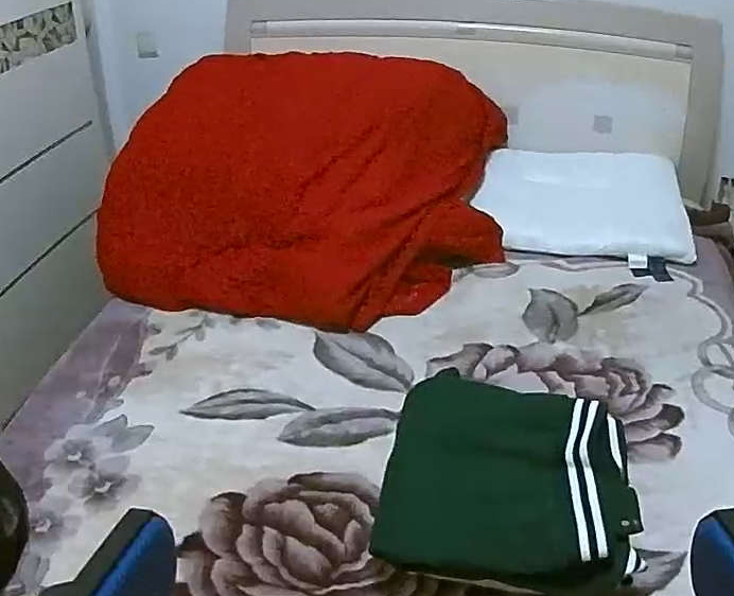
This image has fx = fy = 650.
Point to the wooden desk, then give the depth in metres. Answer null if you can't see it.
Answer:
null
How far is the white pillow from where the picture was taken (metres)? Answer null if you can't see it.
Answer:
The depth is 1.36 m.
Give a pixel on a crumpled red quilt, and its distance along the optical axis in metres. Answer null if you can't see it.
Answer:
<298, 200>, 1.23 m
distance camera the ribbed grey pedal seen at <527, 472>
[metres]
Answer null if you can't see it.
Answer:
null
